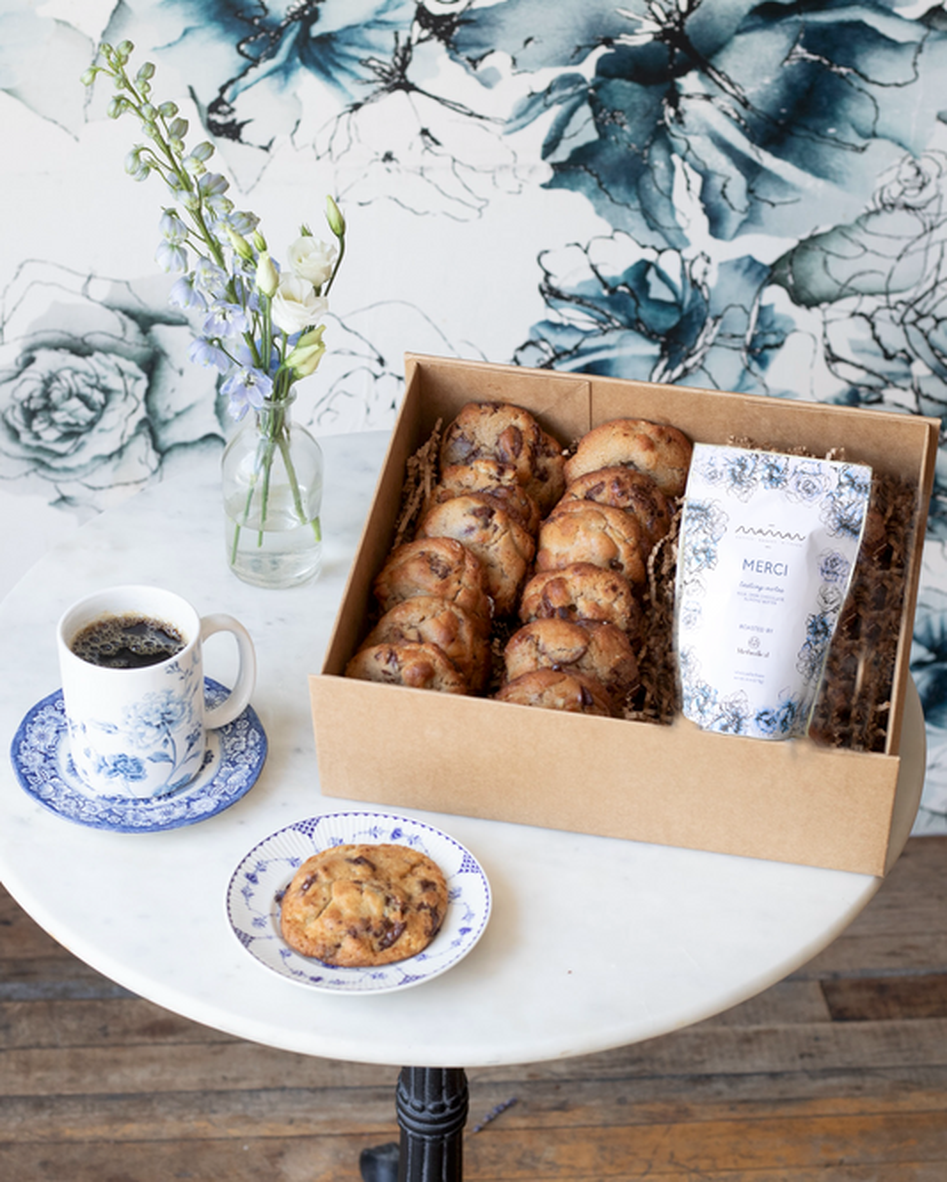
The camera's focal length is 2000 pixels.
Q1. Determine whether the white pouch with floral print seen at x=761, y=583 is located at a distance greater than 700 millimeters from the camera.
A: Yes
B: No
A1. A: Yes

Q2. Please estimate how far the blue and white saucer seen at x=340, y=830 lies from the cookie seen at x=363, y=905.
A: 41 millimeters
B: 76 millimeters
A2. B: 76 millimeters

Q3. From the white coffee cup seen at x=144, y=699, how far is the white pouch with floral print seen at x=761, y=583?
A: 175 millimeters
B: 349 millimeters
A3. B: 349 millimeters

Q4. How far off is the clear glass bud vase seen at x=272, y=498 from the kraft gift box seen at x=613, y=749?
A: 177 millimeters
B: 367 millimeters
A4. B: 367 millimeters

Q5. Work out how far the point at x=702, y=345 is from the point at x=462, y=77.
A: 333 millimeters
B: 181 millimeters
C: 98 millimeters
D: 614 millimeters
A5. A: 333 millimeters

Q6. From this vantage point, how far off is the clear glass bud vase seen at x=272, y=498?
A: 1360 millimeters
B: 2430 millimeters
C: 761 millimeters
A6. A: 1360 millimeters

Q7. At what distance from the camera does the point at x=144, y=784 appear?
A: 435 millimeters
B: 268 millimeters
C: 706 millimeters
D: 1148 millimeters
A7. D: 1148 millimeters

